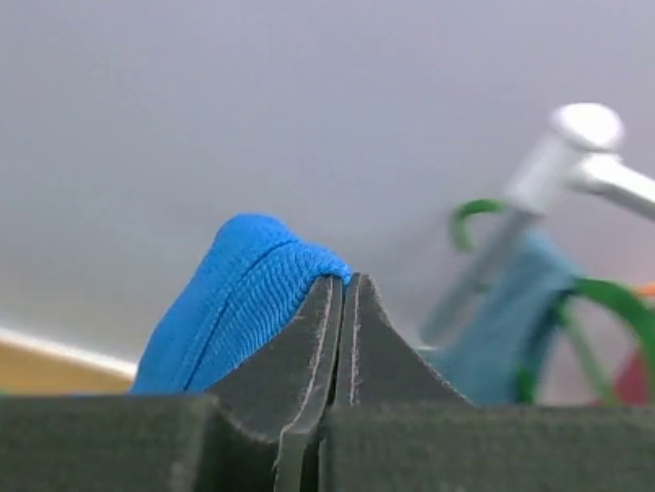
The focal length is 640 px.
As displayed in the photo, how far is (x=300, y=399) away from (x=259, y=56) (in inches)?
18.92

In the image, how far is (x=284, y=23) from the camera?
0.503m

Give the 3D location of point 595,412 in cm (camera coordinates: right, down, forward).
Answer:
(1.4, 0.9, 3.3)

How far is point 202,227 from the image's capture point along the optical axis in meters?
0.648

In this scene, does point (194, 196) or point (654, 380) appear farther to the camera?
point (194, 196)

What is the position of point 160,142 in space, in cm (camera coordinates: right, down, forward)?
(-15.1, -9.5, 58.8)

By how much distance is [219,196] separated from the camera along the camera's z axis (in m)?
0.621

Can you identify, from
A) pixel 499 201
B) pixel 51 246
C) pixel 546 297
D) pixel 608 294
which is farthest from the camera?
pixel 51 246

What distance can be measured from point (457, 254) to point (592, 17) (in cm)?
26.1

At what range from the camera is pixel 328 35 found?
1.658ft

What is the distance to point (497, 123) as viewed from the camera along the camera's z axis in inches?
21.26

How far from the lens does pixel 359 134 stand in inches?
22.11

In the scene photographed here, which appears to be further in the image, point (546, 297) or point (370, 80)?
point (370, 80)

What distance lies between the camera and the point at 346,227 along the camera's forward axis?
63.0 centimetres

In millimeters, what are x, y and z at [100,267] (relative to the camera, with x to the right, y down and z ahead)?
(-241, 23, 700)

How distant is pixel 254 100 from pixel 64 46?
16.1 centimetres

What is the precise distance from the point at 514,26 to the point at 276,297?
0.412 metres

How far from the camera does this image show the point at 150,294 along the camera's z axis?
2.361 feet

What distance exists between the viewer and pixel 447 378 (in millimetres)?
576

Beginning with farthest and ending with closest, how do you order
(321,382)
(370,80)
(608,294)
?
(370,80) > (608,294) > (321,382)

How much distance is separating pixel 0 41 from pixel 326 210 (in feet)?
1.030

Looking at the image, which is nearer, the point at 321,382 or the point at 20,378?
the point at 321,382

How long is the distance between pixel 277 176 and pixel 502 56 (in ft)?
0.755
